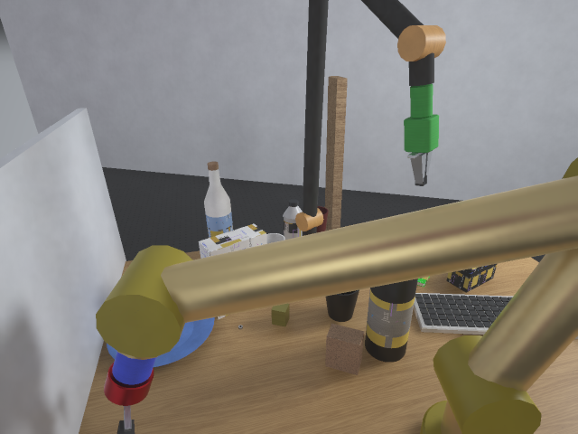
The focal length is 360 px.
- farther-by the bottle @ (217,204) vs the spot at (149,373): 51.0 centimeters
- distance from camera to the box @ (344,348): 71.5 centimeters
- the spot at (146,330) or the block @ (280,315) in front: the spot at (146,330)
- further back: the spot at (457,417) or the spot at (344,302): the spot at (344,302)
